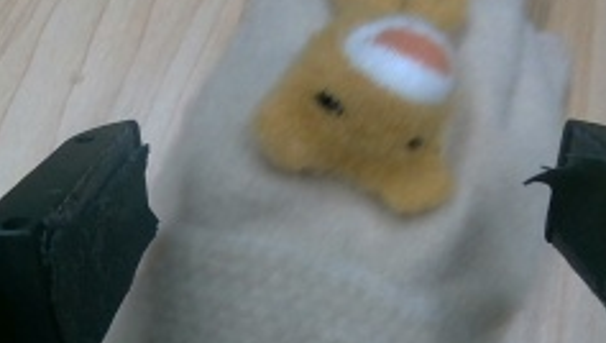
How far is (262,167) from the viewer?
10.2cm

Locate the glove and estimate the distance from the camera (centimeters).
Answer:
(351, 244), 10.0 centimeters

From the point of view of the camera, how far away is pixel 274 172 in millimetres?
102

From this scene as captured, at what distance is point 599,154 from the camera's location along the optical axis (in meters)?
0.09

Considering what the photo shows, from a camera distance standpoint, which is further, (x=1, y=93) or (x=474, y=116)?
(x=1, y=93)

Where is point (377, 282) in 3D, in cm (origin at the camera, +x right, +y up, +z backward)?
(1.3, -2.0, -9.8)

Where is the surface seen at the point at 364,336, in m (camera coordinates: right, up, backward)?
(0.010, -0.028, -0.094)

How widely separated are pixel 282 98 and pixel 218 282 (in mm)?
35

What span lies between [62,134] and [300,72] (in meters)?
0.08

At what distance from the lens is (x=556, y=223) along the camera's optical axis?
102 mm

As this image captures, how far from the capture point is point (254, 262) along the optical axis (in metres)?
0.10

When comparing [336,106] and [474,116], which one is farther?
[474,116]

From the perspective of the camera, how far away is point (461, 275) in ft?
0.34

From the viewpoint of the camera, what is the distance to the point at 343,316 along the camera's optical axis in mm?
94

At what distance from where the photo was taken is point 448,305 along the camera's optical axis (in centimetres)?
10.1

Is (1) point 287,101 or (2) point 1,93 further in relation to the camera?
(2) point 1,93

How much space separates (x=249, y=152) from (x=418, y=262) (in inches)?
1.46
